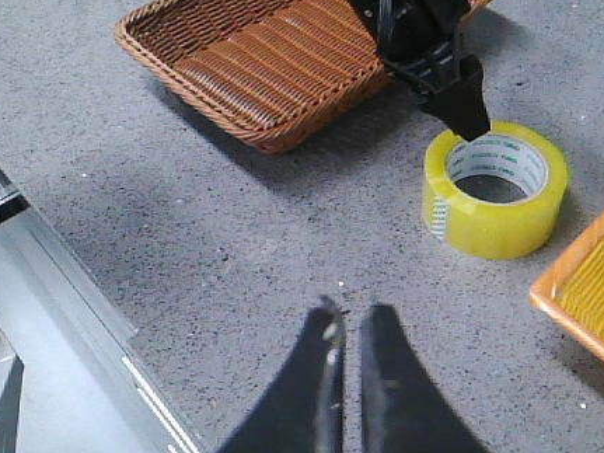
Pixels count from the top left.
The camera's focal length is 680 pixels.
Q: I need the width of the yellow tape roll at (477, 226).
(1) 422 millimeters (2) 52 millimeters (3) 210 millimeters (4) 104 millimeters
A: (4) 104 millimeters
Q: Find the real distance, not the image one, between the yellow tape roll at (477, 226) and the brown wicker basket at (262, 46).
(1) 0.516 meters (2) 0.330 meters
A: (2) 0.330 meters
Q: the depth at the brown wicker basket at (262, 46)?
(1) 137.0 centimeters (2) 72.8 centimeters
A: (2) 72.8 centimeters
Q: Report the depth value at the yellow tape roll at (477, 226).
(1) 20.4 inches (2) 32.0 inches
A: (1) 20.4 inches
